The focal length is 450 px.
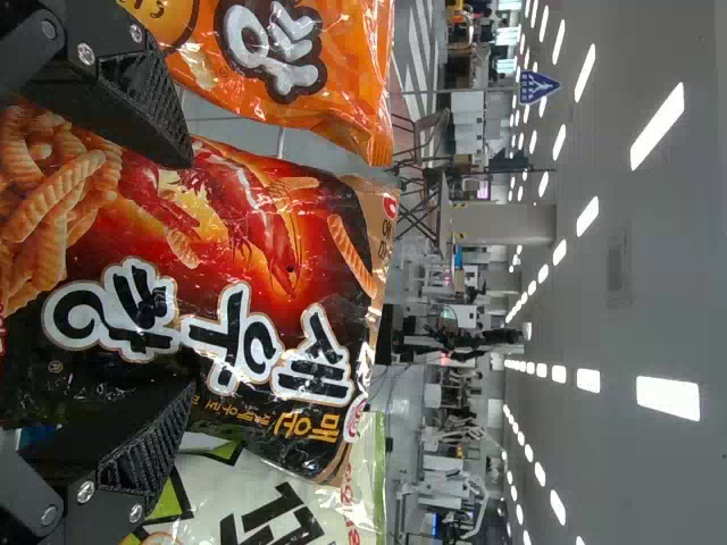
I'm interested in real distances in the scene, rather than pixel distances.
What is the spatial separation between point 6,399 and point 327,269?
13.5 cm

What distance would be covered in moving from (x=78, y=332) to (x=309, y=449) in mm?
113

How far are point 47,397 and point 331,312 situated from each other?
0.387ft

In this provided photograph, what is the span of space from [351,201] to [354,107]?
0.051m

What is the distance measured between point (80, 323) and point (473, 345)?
4.248 m

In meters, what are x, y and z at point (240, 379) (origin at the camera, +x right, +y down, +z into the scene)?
(-0.054, 0.047, 0.190)

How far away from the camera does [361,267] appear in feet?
0.754

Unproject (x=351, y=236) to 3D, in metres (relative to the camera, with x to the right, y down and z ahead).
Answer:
(-0.009, -0.017, 0.229)

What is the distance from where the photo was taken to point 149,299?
17.5 cm

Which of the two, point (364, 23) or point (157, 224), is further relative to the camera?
point (364, 23)

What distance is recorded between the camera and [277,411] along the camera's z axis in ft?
0.659

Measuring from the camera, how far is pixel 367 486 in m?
0.244

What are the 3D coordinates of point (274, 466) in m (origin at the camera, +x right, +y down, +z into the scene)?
(-0.047, 0.099, 0.223)

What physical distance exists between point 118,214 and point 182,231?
0.98 inches

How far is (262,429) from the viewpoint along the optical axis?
0.658ft

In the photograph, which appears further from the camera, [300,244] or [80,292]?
[300,244]

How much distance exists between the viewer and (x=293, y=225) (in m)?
0.217

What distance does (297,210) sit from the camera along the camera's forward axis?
0.717ft

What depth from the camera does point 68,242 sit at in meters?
0.168

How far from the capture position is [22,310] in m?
0.157
